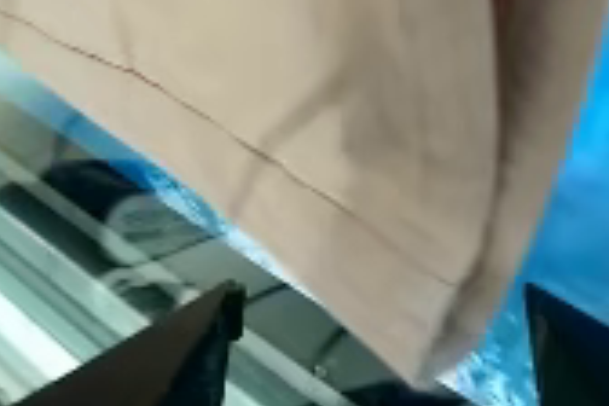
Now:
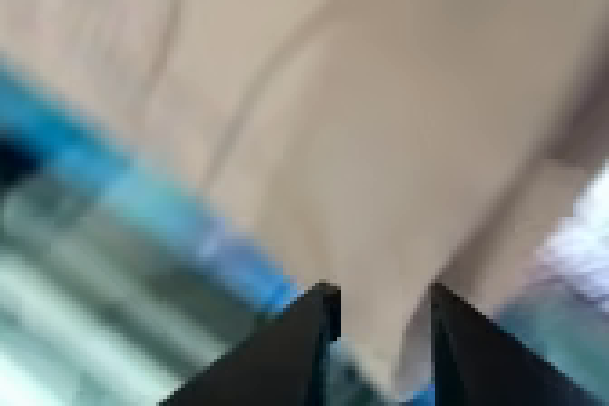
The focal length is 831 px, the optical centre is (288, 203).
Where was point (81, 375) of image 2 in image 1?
hidden
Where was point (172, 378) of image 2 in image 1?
[252, 405]
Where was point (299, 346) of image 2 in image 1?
on the gripper
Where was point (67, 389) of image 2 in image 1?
out of view
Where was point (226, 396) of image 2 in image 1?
on the gripper
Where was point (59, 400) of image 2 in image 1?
out of view
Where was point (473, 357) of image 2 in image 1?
on the gripper
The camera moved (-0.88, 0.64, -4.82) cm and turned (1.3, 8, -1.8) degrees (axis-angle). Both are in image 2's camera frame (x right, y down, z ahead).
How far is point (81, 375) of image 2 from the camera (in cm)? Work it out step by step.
Same point in image 1: hidden, so can't triangulate
Estimated depth ~ 37.3 cm
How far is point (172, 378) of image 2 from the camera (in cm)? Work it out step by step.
Same point in image 1: (252, 405)
Lens distortion: small
With the camera's turn undone = (252, 405) rotated by (-1.3, -8, 1.8) degrees = (127, 426)
Shift in y = 426 - 378 = 48 px
Pixels from centre = 426 - 203 = 223 px
Depth = (focal length * move down - pixels from centre * move ahead) / shift = (831 * 0.64 - 223 * (-4.82)) / 48 = (531.84 - (-1074.86)) / 48 = 1606.7 / 48 = 33.5 cm
